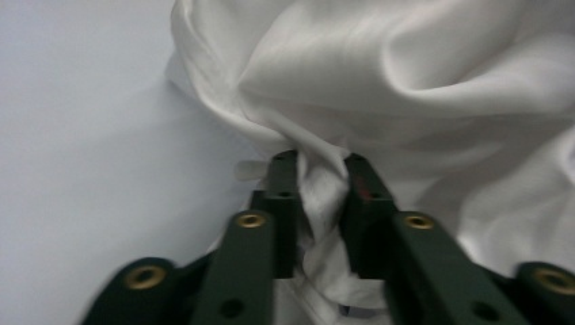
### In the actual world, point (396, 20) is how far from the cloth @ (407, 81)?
My estimate is 1.8 cm.

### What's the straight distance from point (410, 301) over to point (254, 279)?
They're about 3.3 cm apart.

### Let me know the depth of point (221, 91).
The camera is 11.1 cm from point (221, 91).

